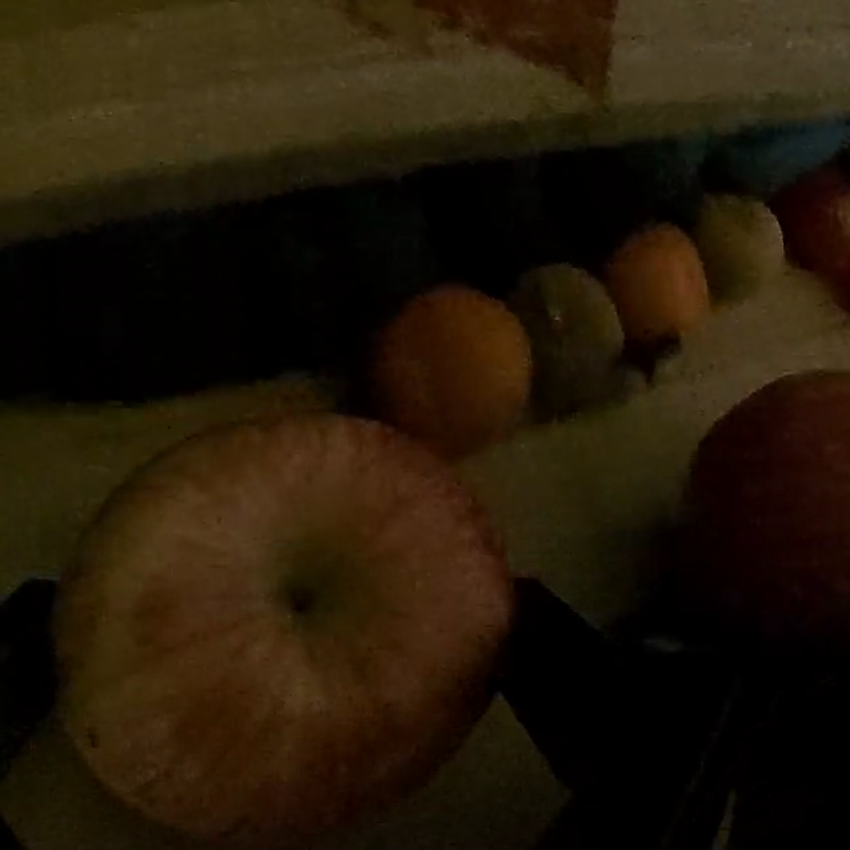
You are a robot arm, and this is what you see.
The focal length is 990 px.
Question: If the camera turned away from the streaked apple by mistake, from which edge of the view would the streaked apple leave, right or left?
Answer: Left.

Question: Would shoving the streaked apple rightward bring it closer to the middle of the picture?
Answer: Yes.

